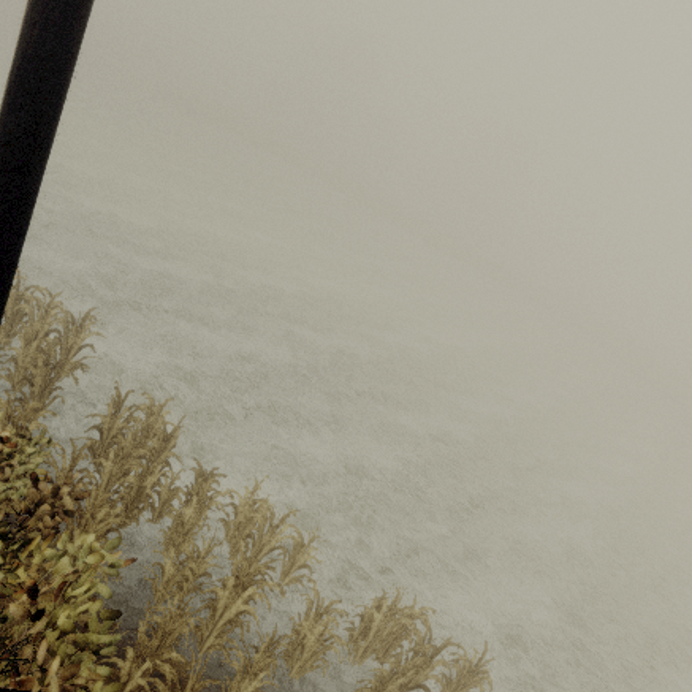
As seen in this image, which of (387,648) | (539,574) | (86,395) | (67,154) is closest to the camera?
(387,648)

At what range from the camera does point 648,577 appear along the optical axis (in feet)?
53.5

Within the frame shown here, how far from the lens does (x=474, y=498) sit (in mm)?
15225

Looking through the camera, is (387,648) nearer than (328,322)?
Yes

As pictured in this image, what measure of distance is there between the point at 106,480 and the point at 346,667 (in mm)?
5050

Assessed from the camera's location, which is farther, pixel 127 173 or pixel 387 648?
pixel 127 173

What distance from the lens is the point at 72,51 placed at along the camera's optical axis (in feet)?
7.58

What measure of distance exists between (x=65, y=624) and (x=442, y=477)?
13151mm

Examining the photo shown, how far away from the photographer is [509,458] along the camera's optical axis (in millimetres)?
18900

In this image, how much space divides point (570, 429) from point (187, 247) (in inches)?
796

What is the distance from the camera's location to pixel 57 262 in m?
15.3

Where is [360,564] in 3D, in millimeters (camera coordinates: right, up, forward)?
(280, -4575, 10642)

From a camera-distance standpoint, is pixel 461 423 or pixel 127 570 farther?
pixel 461 423

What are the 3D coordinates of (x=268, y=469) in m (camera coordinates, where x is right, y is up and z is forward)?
(-1.84, -2.89, 11.80)

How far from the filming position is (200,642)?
7240 millimetres

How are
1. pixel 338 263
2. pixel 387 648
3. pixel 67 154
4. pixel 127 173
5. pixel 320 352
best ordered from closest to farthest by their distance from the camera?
pixel 387 648 < pixel 320 352 < pixel 67 154 < pixel 127 173 < pixel 338 263

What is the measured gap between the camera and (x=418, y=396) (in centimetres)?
1973

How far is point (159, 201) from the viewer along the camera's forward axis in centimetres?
2601
